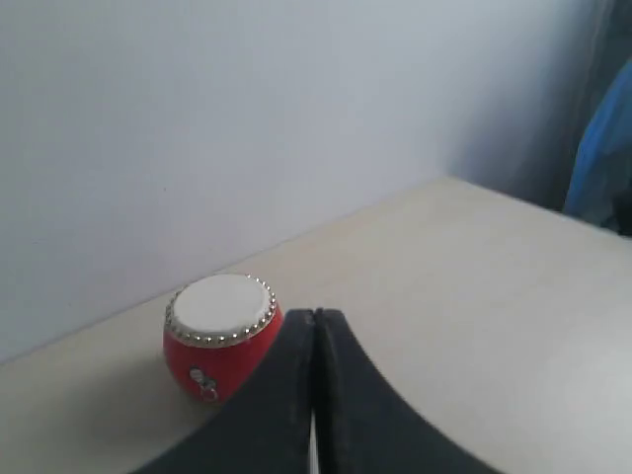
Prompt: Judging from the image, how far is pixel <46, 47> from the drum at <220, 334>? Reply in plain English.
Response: Close to 0.354m.

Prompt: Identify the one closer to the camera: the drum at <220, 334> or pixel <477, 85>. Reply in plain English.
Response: The drum at <220, 334>, I think.

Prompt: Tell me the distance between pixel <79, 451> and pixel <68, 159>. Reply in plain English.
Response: They're about 0.321m apart.

